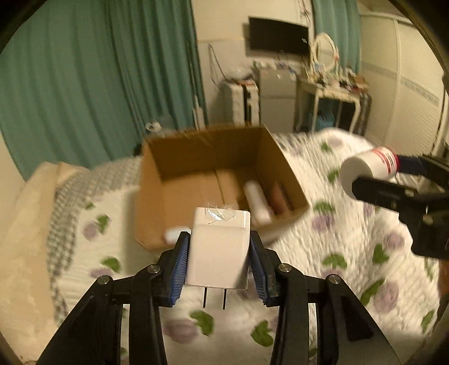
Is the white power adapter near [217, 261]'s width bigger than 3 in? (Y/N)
N
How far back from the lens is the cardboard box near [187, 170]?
It's about 34.9 cm away.
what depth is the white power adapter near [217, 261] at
Depth: 9.5 cm.
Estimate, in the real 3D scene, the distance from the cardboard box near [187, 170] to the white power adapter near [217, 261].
It's about 27.5 cm.
